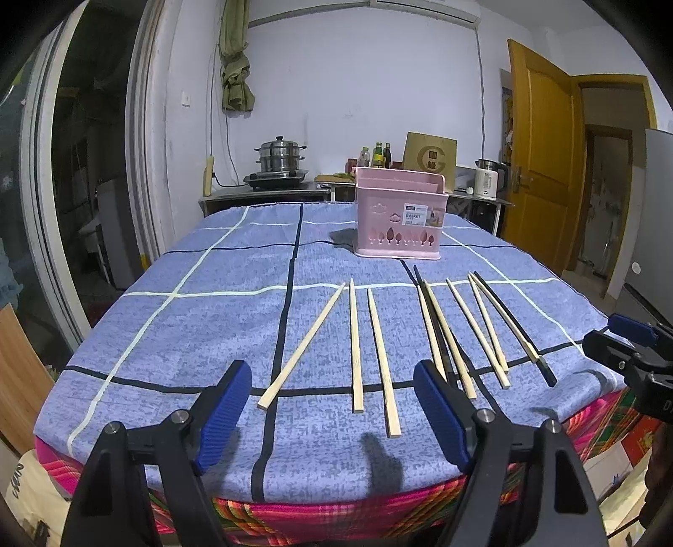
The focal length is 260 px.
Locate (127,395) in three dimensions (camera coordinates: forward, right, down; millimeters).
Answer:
(150, -170, 84)

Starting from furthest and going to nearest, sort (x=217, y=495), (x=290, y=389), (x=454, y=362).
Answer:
(x=454, y=362) > (x=290, y=389) > (x=217, y=495)

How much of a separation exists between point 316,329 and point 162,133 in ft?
4.071

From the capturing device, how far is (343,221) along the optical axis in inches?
23.18

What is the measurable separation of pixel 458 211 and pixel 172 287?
5.510ft

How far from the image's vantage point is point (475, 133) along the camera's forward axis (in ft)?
4.641

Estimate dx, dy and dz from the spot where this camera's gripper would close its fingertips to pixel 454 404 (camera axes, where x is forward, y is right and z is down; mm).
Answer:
(-55, 42, 3)

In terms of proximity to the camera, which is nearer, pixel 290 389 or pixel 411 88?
pixel 290 389

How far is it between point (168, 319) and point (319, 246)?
0.271m

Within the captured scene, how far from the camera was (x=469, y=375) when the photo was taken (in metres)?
0.184

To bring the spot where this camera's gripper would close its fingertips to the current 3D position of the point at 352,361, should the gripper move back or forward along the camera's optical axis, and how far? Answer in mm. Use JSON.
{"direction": "forward", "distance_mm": 74}

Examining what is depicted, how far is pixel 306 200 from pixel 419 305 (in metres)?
1.236

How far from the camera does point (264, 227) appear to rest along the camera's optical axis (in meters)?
0.543

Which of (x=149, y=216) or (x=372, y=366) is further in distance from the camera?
(x=149, y=216)

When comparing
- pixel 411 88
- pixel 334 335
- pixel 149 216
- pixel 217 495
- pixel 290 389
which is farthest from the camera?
pixel 411 88

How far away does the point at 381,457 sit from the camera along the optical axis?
12.5 cm

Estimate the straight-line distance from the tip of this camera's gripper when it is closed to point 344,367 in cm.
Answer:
7.4

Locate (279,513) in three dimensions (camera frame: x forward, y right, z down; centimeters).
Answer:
(10.6, -3.1, 12.6)

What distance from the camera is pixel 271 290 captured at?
30.4 centimetres

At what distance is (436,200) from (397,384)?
0.978 ft

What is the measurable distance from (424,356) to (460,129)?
191.9 cm

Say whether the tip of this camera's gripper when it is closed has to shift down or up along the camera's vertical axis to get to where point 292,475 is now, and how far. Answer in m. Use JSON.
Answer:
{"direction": "down", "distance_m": 0.060}

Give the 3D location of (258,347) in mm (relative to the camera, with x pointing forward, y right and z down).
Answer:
(216, -65, 46)

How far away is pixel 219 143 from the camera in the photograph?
1304mm

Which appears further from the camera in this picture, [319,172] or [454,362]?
[319,172]

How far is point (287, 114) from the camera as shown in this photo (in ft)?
4.701

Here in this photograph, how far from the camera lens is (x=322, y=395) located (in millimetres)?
175
